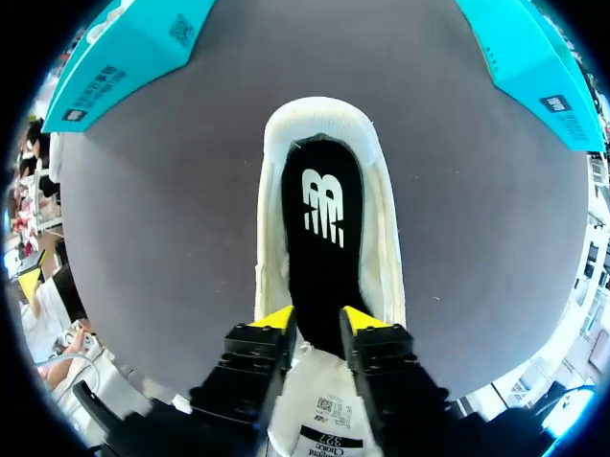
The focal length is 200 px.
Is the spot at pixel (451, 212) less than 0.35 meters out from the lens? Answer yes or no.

Yes

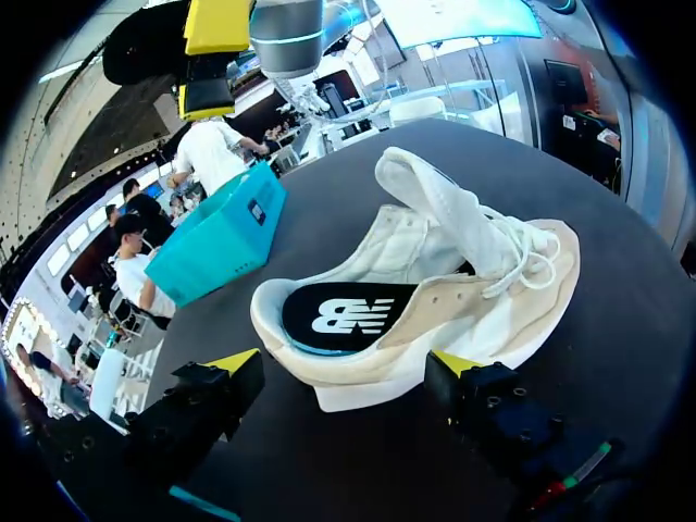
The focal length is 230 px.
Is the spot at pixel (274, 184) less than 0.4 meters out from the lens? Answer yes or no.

No

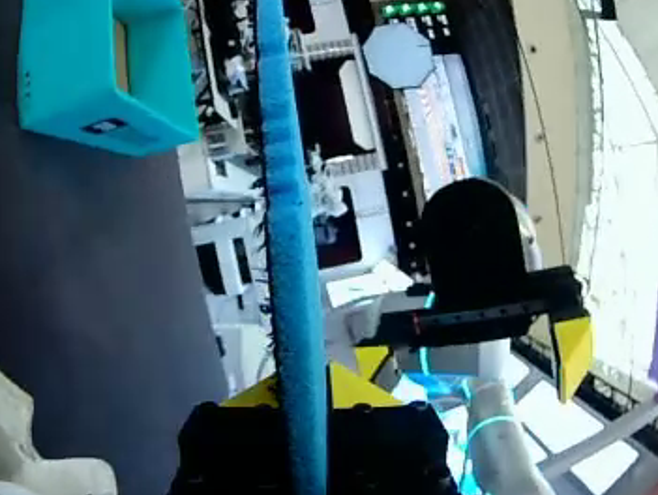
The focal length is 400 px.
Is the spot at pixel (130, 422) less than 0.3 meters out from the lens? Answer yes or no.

No

